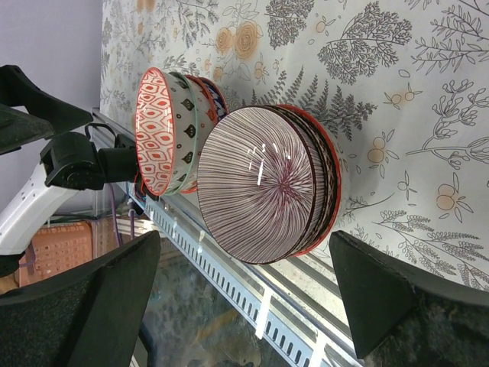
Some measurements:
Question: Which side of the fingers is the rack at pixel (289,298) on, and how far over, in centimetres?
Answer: right 5

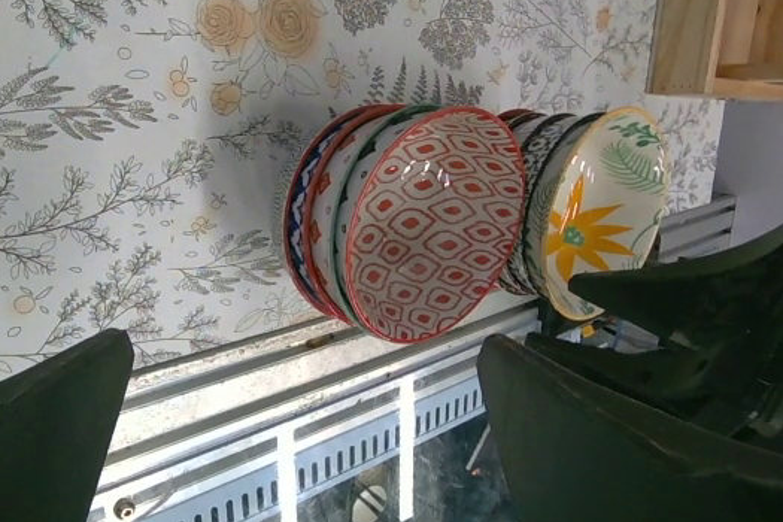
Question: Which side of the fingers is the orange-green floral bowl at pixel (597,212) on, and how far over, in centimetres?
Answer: right 19

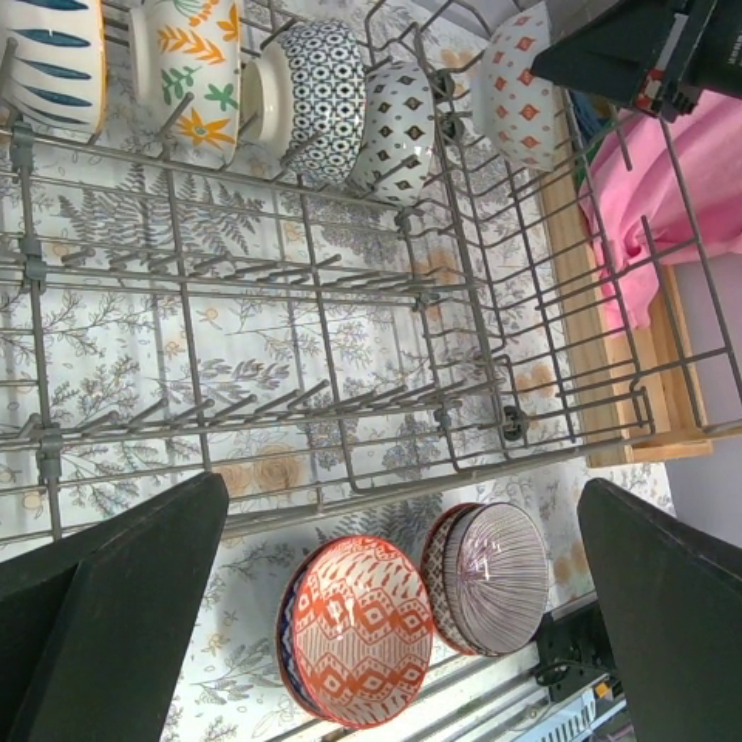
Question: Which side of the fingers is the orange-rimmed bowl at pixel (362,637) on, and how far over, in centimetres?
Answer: left 3

